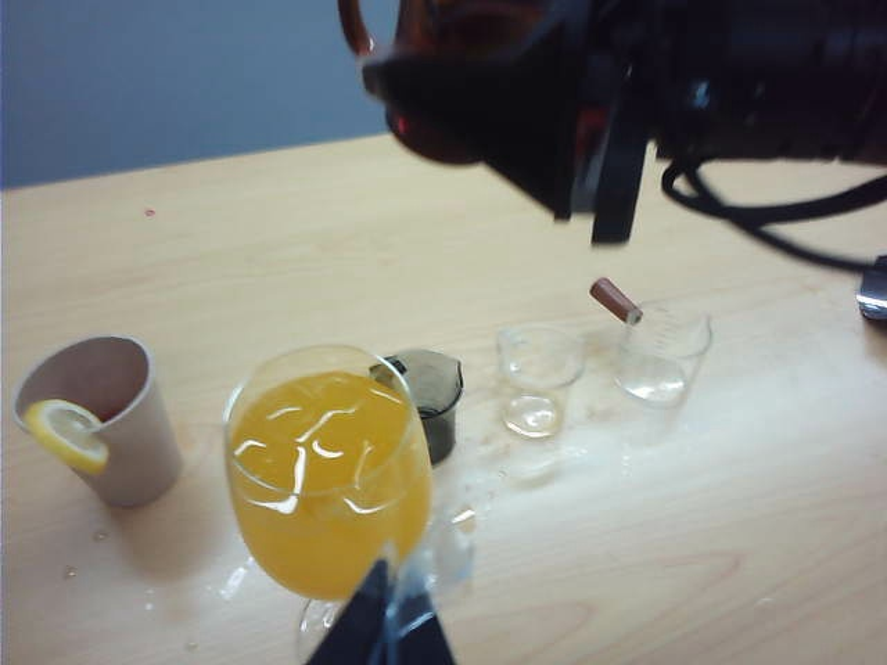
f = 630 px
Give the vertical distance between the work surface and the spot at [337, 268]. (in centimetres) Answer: 0
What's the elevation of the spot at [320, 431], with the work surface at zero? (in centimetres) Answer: 19
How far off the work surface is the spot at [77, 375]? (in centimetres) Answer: 7
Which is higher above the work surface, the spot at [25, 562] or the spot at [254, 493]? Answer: spot at [254, 493]
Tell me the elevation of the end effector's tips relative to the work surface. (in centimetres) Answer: 28
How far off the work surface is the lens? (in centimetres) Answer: 38
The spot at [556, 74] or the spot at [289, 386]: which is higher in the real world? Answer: spot at [556, 74]
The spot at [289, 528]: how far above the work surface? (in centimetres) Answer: 18
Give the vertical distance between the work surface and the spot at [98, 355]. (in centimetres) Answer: 8
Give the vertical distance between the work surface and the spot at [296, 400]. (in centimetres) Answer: 19
